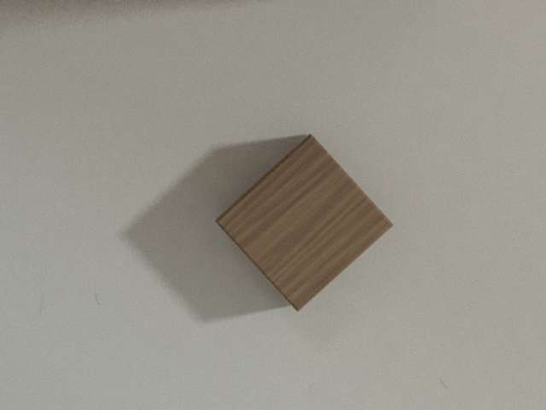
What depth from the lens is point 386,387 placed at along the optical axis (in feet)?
1.815

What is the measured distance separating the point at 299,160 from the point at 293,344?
0.233ft

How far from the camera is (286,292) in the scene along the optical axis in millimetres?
528

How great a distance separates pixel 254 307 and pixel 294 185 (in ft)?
0.172

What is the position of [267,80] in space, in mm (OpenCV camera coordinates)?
(-2, -44, 548)

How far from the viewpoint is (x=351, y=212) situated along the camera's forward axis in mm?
527

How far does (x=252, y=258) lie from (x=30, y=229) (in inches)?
3.32

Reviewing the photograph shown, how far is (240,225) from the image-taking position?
527 mm

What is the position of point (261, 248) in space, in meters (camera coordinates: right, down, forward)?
(-0.004, 0.015, 0.527)

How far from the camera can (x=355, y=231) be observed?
1.729 feet

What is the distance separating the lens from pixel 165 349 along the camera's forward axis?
1.813 feet

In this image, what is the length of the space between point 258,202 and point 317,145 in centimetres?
2.8

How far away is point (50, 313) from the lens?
552mm

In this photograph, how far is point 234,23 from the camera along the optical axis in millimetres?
547

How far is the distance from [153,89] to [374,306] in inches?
4.39

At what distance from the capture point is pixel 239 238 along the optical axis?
527mm

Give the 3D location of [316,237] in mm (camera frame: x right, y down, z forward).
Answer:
(15, 11, 527)

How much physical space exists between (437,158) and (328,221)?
51mm
